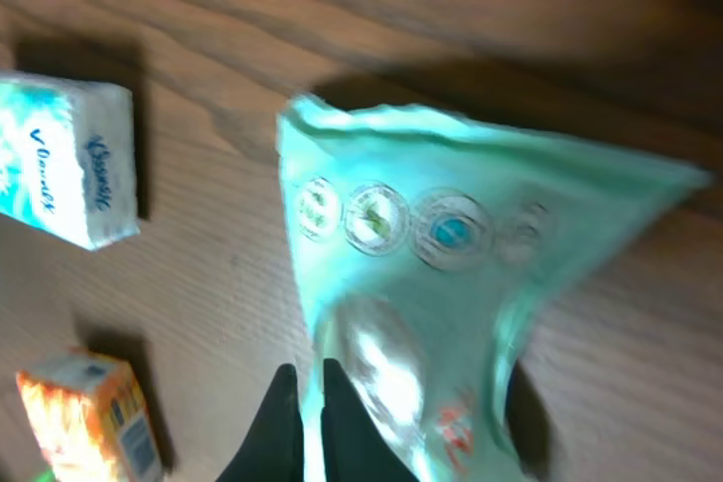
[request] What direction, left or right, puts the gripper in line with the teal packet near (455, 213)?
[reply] It's right for the teal packet near (455, 213).
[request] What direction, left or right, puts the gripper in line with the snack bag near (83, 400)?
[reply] It's left for the snack bag near (83, 400).
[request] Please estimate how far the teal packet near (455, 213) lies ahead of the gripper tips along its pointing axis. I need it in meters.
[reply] I'd say 0.016 m.
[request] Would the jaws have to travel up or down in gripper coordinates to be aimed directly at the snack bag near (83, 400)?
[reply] In the end effector's frame, pointing straight at the snack bag near (83, 400) requires the gripper to move down.
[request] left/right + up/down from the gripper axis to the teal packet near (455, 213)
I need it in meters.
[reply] It's 0.034 m to the right and 0.037 m up.
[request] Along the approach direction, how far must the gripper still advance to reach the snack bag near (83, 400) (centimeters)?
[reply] Approximately 6.1 cm.
